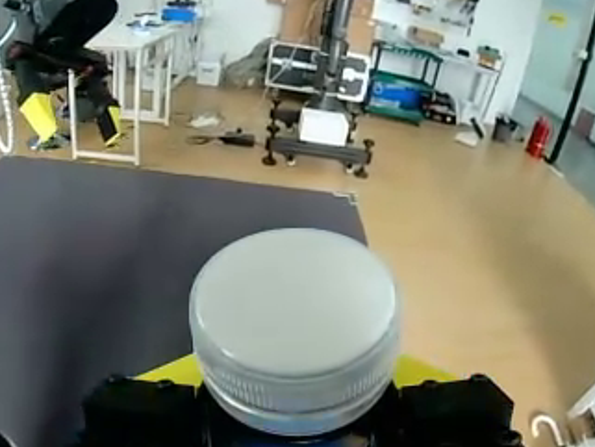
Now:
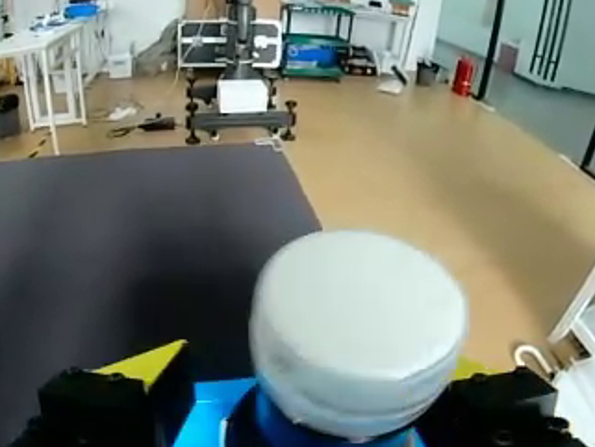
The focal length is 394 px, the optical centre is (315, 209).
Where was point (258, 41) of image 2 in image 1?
[346, 74]
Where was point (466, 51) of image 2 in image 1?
[545, 111]
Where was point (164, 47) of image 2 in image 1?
[253, 63]
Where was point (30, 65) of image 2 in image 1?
[121, 59]
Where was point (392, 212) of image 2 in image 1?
[446, 264]
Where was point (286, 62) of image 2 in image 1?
[370, 98]
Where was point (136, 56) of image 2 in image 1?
[225, 67]
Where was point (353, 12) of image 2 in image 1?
[441, 58]
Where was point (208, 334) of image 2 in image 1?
hidden
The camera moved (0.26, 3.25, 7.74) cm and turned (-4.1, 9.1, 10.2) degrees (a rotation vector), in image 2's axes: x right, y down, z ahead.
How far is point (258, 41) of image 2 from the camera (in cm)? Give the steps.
In image 1: (346, 74)
Lens distortion: too large to triangulate
Estimated depth ≈ 313.4 cm
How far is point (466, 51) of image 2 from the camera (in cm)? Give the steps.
In image 1: (545, 111)
Lens distortion: too large to triangulate
Estimated depth ≈ 396.0 cm
